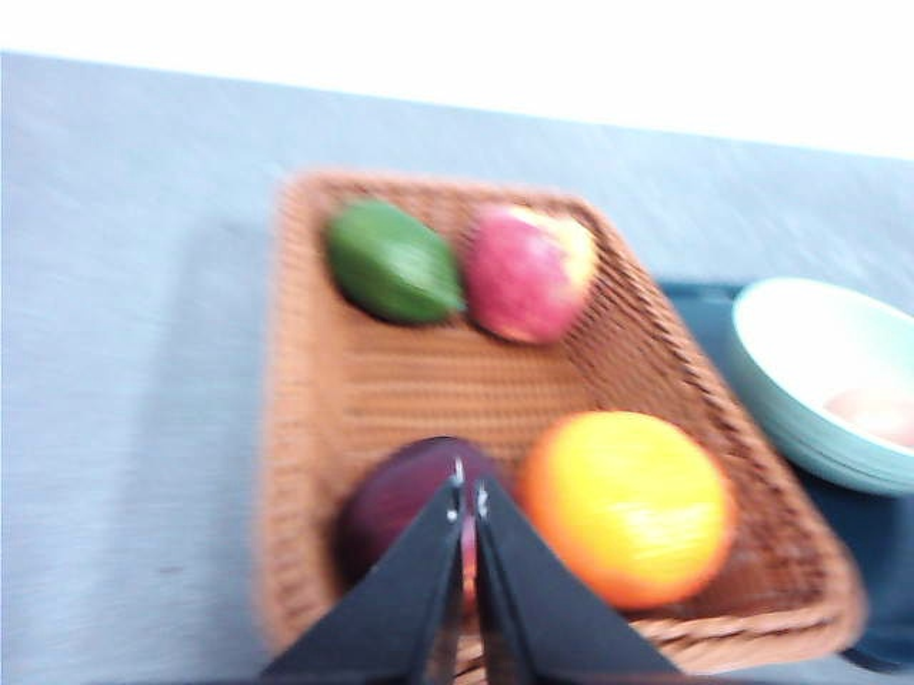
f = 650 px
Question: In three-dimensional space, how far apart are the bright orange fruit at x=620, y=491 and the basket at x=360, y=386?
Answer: About 15.0 centimeters.

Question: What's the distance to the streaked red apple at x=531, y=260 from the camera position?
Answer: About 33.1 centimeters.

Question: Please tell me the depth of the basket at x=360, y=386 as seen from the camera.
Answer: About 32.6 centimeters.

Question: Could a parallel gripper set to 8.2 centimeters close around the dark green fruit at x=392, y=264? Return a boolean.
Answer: True

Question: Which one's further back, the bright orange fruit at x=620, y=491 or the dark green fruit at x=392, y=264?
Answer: The dark green fruit.

